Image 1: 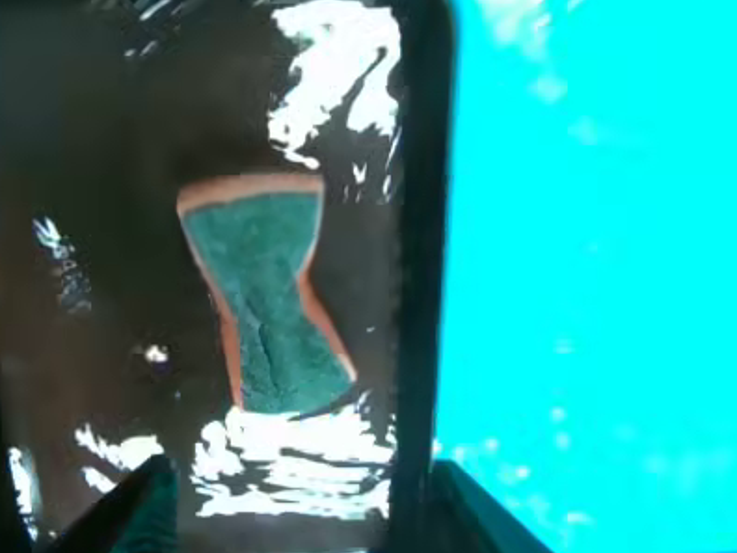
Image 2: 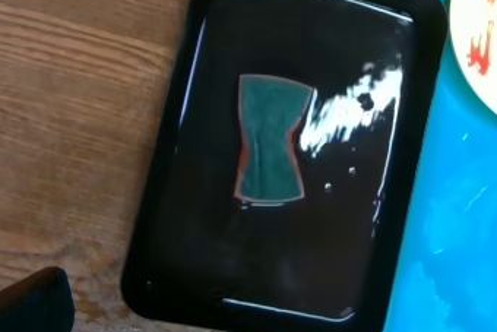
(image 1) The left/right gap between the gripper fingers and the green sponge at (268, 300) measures 12 millimeters left.
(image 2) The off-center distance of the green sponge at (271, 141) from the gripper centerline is 25 millimeters left.
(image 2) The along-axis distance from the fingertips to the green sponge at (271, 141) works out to 256 millimeters.
